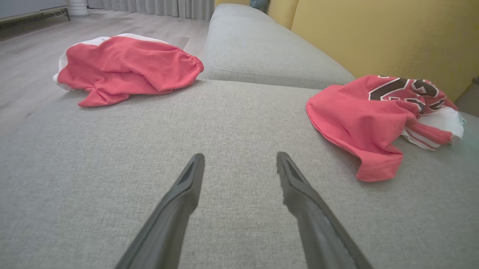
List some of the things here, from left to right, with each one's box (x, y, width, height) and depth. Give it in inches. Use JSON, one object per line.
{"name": "gray sofa", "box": [0, 5, 479, 264], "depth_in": 6.5}
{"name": "red and white jersey", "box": [53, 34, 151, 73], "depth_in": 10.9}
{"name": "red and white jersey", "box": [306, 75, 157, 106], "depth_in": 8.5}

